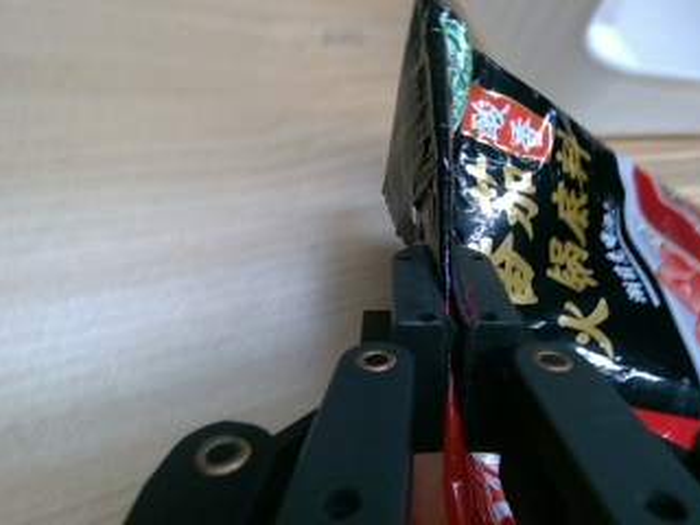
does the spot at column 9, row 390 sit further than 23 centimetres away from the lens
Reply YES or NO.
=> NO
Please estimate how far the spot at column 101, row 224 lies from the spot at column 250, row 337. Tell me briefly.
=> Approximately 5.7 centimetres.
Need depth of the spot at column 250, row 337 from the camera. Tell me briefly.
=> About 14.6 centimetres from the camera.
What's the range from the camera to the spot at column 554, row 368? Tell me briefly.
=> Estimated at 6.9 centimetres.
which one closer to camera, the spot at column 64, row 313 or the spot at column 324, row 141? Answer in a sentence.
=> That would be the spot at column 64, row 313.
